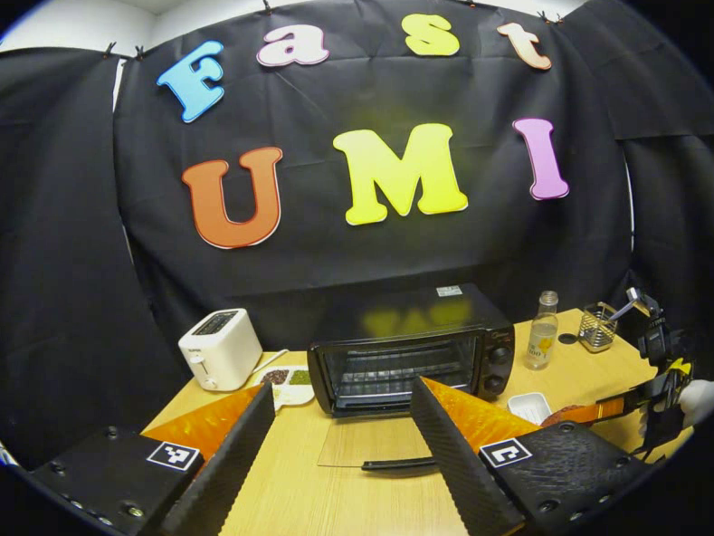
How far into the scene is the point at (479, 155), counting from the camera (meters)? ~0.711 meters
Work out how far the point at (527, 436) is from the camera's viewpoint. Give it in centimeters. ~6.9 centimeters
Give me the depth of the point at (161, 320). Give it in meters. ~0.769 meters
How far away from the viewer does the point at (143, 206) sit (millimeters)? ~673 millimeters
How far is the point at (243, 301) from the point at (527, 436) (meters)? ~0.804 meters
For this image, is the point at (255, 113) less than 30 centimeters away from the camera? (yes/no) no
